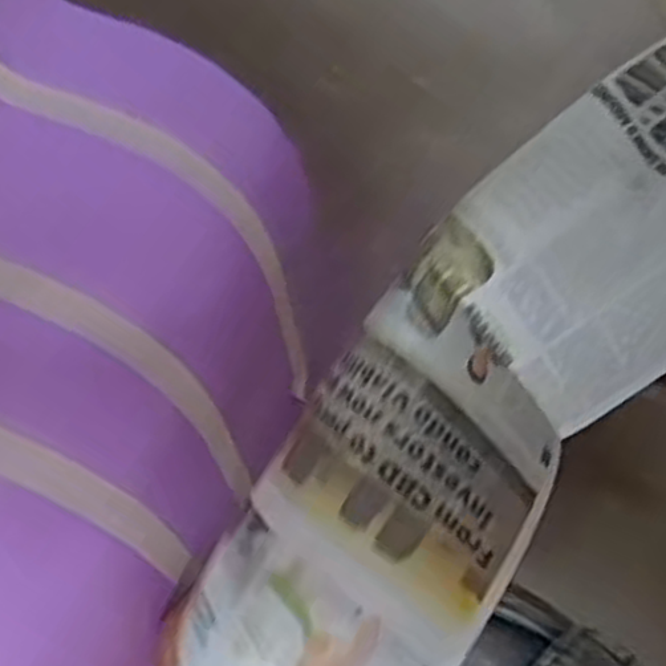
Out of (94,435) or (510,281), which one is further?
(94,435)

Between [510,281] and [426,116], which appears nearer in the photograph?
[510,281]

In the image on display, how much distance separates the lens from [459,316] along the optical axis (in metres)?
0.512

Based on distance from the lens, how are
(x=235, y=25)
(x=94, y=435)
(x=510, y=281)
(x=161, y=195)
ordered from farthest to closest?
(x=235, y=25)
(x=161, y=195)
(x=94, y=435)
(x=510, y=281)

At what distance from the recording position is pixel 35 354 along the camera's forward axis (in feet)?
1.863

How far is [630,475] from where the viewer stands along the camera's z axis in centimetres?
85.6

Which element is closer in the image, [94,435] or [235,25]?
[94,435]

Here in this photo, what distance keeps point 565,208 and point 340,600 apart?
0.752 ft

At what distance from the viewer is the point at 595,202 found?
0.500 meters

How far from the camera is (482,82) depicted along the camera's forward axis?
1187mm

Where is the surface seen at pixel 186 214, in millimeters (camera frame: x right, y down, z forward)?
(-100, -81, 655)

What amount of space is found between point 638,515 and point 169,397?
0.465m

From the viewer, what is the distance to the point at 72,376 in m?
0.577

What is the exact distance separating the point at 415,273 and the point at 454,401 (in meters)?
0.071

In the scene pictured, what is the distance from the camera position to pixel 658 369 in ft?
1.746

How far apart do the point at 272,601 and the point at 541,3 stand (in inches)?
42.91

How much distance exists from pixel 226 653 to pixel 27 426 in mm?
189

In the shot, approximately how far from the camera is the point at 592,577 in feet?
2.768

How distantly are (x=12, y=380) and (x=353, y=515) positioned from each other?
0.227 meters

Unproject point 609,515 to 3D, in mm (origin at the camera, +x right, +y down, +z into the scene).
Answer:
(248, 164, 853)

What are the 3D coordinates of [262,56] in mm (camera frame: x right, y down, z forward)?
(-112, -440, 1519)

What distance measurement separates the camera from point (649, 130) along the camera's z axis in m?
0.519

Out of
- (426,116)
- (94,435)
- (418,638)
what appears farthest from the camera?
(426,116)
